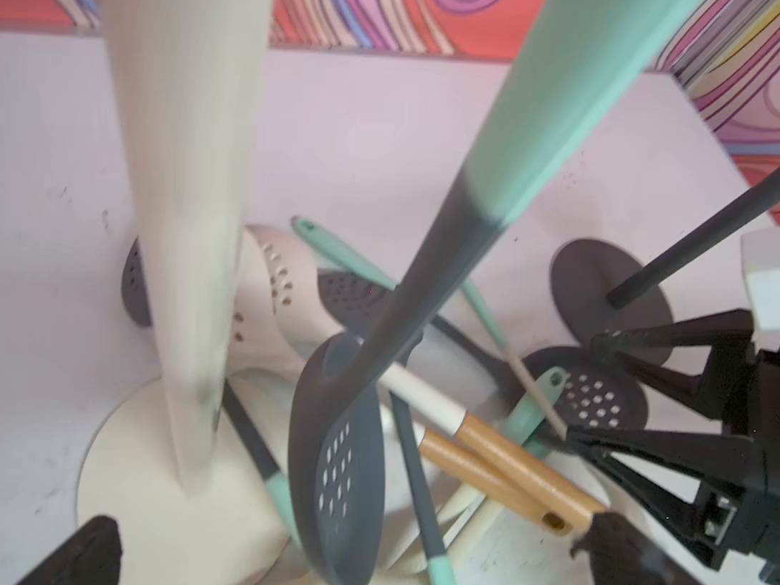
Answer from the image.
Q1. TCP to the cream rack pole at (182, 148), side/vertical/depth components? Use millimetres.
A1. left: 22 millimeters, then up: 73 millimeters, then back: 0 millimeters

